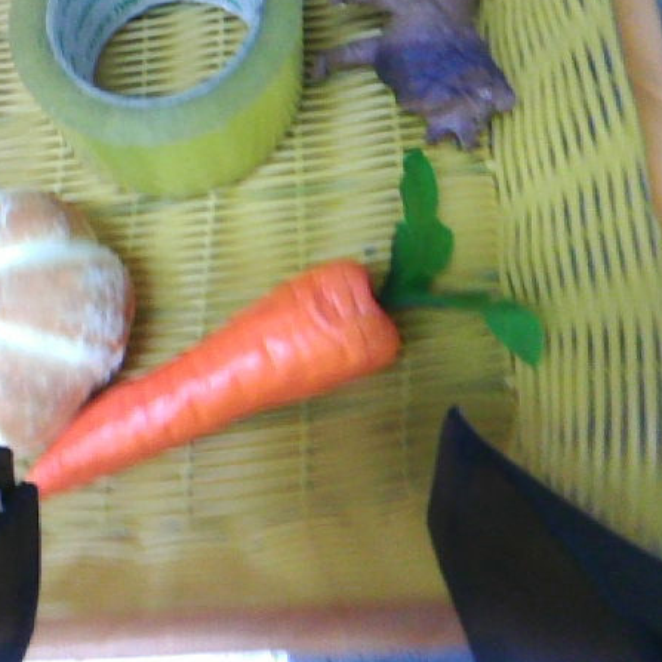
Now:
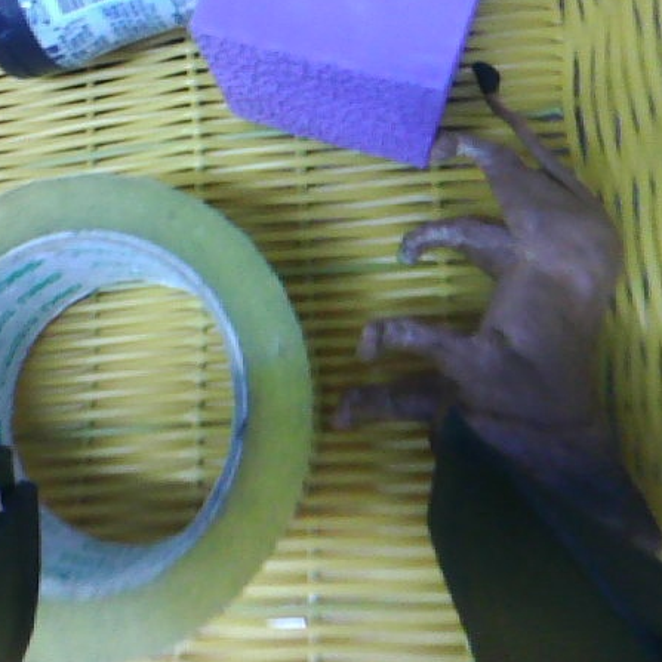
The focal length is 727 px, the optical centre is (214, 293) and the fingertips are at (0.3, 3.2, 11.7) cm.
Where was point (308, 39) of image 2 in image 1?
out of view
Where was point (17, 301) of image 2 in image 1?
out of view
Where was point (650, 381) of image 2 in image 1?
[507, 1]
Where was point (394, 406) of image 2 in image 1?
[352, 55]
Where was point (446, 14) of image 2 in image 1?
out of view
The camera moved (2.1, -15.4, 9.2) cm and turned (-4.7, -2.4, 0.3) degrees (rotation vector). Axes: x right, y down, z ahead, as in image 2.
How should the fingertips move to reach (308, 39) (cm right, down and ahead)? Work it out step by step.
In image 1: out of view, so can't triangulate
Depth by eye ~ 16.6 cm
Right of the camera = (x - centre x) * depth / focal length = (308 - 214) * 16.6 / 727 = 2.1 cm
Down from the camera = (y - centre y) * depth / focal length = (39 - 293) * 16.6 / 727 = -5.8 cm
Offset = (right, down, depth) - fingertips = (2.1, -5.8, 16.6) - (0.3, 3.2, 11.7) = (1.8, -9.0, 4.9) cm
Would the fingertips close on that exact spot? no
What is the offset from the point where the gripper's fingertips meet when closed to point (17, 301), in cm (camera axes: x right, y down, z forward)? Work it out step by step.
In image 1: out of view, so can't triangulate
Depth by eye ~ 20.1 cm
Right of the camera = (x - centre x) * depth / focal length = (17 - 214) * 20.1 / 727 = -5.4 cm
Down from the camera = (y - centre y) * depth / focal length = (301 - 293) * 20.1 / 727 = 0.2 cm
Offset = (right, down, depth) - fingertips = (-5.4, 0.2, 20.1) - (0.3, 3.2, 11.7) = (-5.7, -3.0, 8.4) cm
Would the fingertips close on that exact spot? no
